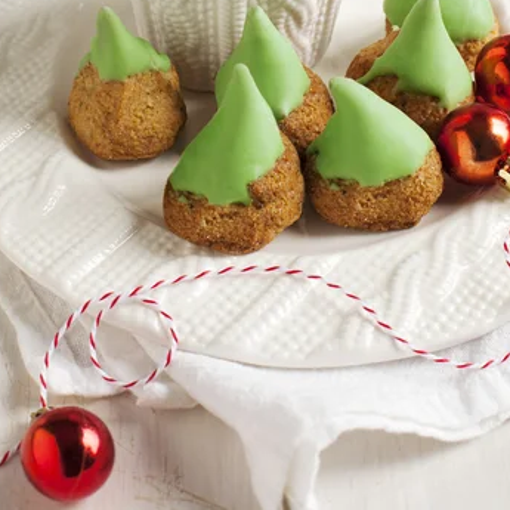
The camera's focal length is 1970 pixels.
Give your best guess for how wide the shiny red bauble @ 67,453 is.
Approx. 1.0 inches.
Please determine how far apart the shiny red bauble @ 67,453 and the red christmas ornament @ 485,150 are.
Approx. 6.0 inches.
